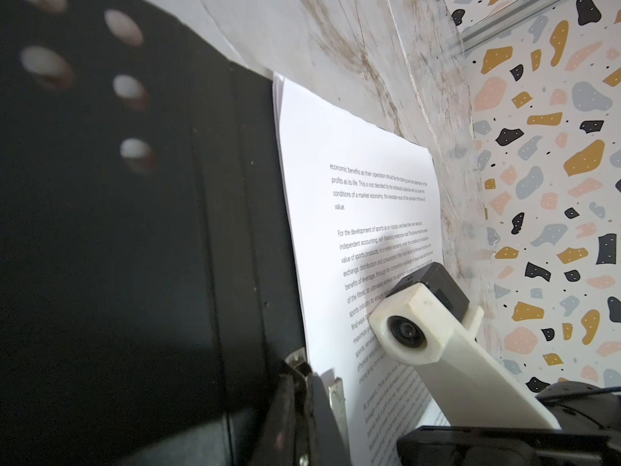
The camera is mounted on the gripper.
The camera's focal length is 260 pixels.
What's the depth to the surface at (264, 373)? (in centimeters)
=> 8.7 cm.
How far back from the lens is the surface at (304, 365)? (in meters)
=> The depth is 0.098 m.
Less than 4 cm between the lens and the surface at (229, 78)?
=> No
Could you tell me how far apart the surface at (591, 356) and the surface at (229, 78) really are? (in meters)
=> ~0.768 m
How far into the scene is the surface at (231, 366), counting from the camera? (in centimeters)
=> About 7.8 cm from the camera.
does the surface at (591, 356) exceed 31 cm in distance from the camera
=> Yes
